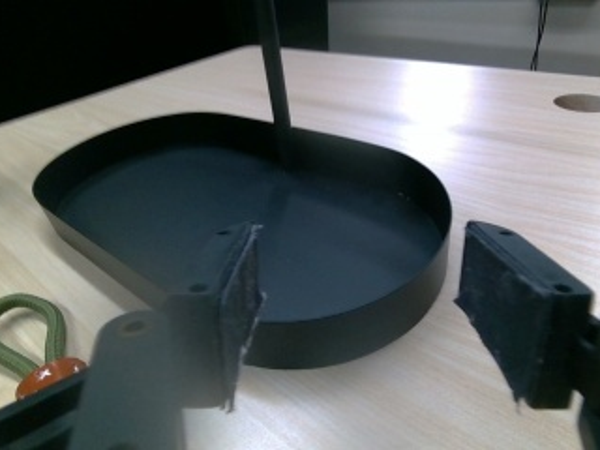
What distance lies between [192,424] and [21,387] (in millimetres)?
69

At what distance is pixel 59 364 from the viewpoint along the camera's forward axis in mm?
170

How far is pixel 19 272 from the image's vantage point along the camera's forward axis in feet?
0.815

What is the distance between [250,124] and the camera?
1.060 feet

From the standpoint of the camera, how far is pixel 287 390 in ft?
0.535

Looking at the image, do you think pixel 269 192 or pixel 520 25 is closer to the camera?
pixel 269 192

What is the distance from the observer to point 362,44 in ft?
5.543

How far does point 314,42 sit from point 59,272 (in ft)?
4.701

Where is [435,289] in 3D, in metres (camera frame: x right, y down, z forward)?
(0.062, 0.029, 0.183)

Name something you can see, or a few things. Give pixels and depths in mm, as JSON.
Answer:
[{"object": "black tray", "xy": [237, 197], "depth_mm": 288}]

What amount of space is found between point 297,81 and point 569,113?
31.2cm

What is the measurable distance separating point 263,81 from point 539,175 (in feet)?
1.257

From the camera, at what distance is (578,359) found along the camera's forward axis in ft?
0.217

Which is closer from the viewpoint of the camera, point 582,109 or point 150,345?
point 150,345

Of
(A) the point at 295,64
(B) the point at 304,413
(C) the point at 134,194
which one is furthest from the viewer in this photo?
(A) the point at 295,64

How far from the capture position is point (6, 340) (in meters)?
0.205

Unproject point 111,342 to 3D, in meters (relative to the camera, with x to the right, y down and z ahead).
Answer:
(-0.029, 0.018, 0.064)

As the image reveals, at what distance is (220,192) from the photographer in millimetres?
298
